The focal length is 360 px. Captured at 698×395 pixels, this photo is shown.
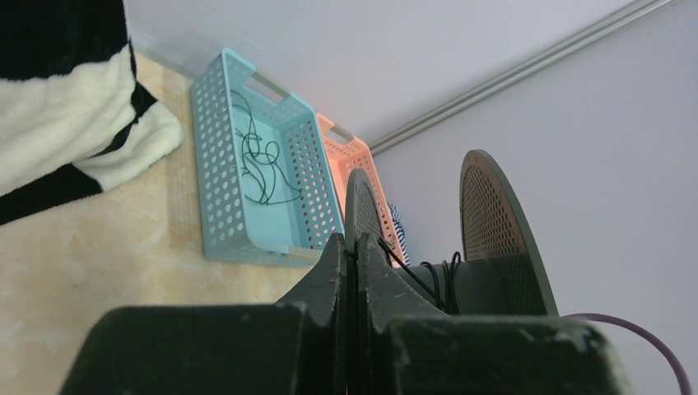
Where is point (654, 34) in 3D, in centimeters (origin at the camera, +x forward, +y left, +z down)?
(72.3, -61.6, -33.4)

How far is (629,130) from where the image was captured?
0.719 metres

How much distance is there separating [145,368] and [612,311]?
0.865 meters

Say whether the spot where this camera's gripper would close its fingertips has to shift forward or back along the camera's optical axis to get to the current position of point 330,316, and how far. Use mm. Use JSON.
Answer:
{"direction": "back", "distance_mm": 78}

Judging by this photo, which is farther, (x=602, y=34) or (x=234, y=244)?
(x=602, y=34)

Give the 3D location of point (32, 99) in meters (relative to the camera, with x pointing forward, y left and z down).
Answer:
(0.217, 0.199, -0.060)

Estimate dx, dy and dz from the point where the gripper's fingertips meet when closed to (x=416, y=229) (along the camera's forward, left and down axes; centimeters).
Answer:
(76.5, -15.7, 6.2)

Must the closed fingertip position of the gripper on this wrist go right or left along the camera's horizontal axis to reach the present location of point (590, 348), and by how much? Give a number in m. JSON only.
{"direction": "right", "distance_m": 0.021}

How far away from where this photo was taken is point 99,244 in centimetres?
32.7

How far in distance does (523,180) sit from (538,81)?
237mm

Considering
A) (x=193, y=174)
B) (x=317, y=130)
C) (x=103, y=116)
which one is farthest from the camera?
(x=317, y=130)

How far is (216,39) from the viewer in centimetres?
53.2

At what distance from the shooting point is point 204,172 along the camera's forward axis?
0.450 m

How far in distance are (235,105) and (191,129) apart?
110 mm

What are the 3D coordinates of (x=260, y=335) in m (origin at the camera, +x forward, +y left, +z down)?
(0.036, 0.010, 0.014)

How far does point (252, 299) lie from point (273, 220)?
0.449 feet

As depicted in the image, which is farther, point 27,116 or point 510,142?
point 510,142

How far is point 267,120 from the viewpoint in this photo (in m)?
0.635

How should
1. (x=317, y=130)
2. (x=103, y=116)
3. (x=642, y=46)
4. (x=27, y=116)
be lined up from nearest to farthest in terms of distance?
(x=27, y=116) → (x=103, y=116) → (x=317, y=130) → (x=642, y=46)

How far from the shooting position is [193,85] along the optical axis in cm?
51.3

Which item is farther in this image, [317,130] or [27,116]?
[317,130]

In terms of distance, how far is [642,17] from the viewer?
0.737 metres

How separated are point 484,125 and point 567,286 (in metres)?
0.405

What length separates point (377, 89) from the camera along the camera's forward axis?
2.510 ft

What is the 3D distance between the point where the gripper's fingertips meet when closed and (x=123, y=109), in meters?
0.269

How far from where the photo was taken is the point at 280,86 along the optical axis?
22.79 inches

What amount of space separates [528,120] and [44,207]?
0.865 meters
